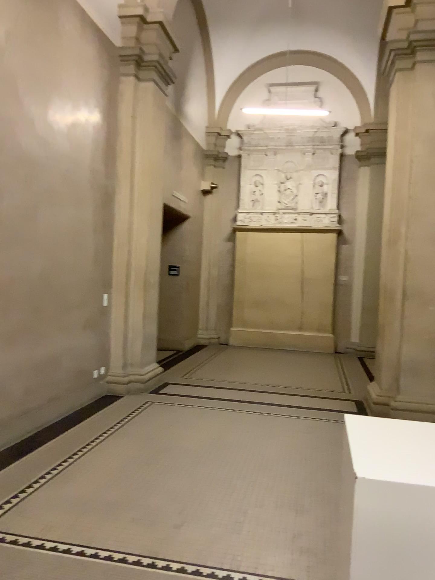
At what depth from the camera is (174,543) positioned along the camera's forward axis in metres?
2.65

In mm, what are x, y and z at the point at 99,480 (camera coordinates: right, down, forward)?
(-844, 1366, 3422)

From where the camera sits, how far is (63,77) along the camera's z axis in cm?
481

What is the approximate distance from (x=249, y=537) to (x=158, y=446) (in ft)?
5.06

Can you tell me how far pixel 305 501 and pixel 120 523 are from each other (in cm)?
122

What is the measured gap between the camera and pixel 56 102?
4668mm

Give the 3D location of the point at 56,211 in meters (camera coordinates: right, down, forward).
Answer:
(-1.57, -0.76, 4.68)

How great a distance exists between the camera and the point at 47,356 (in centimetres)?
459

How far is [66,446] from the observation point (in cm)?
405

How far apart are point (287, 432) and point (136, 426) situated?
57.4 inches

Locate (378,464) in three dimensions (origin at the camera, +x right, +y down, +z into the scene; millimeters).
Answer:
(450, 495, 1353)

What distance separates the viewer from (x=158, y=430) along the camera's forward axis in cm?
453

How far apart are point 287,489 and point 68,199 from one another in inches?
136

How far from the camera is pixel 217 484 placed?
3.41 meters

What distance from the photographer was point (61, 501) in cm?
311

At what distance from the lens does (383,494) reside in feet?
4.12

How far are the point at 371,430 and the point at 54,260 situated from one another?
3.76 m
